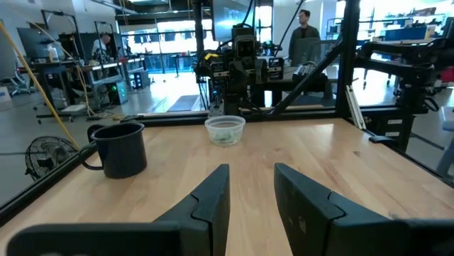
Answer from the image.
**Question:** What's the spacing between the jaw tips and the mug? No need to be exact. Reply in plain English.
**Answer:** Around 40 centimeters, I'd say.

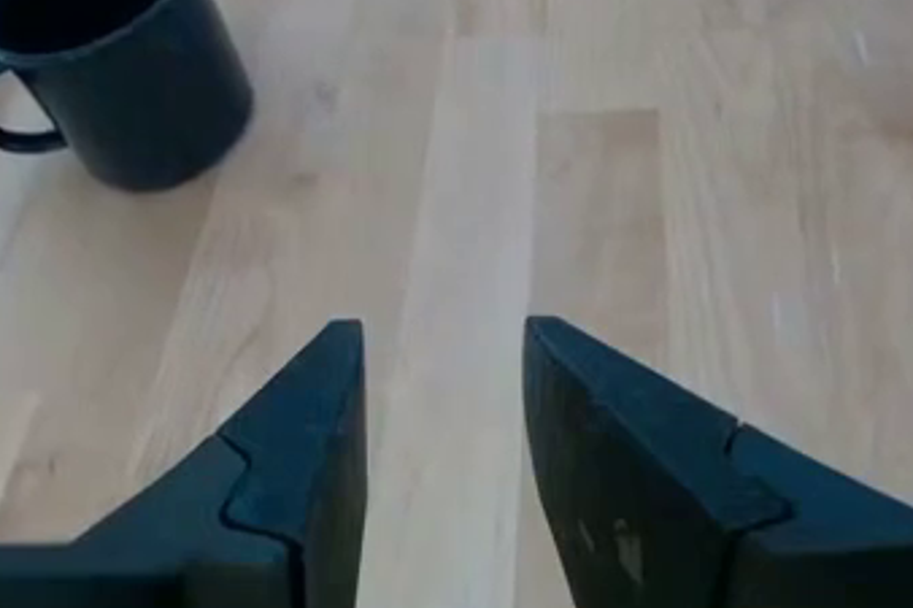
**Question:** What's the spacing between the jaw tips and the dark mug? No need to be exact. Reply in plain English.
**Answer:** Around 26 centimeters, I'd say.

